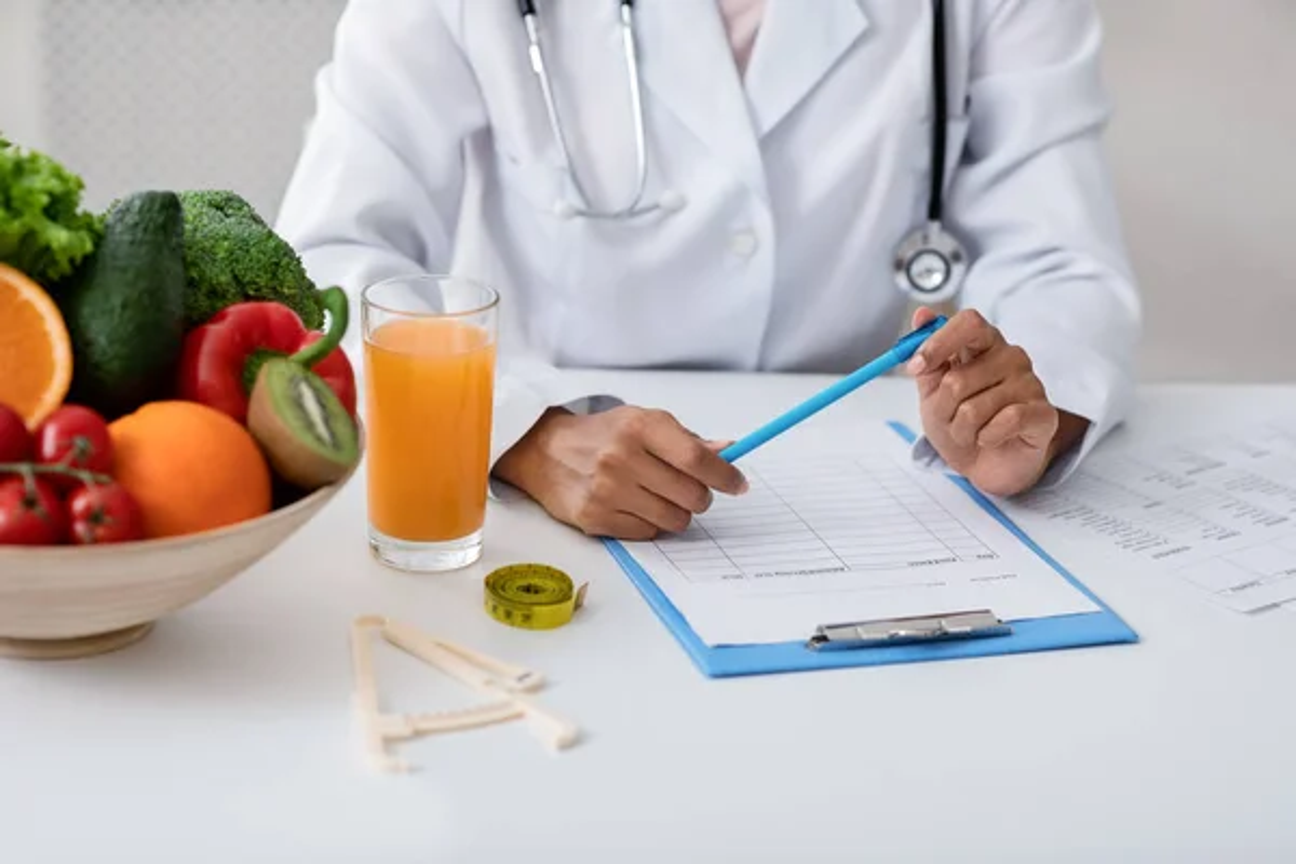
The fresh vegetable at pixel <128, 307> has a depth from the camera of one hundred six centimetres.
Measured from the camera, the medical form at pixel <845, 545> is one hundred twenty-six centimetres away.
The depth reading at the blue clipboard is one hundred fourteen centimetres.
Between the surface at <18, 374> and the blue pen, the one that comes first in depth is the surface at <18, 374>.
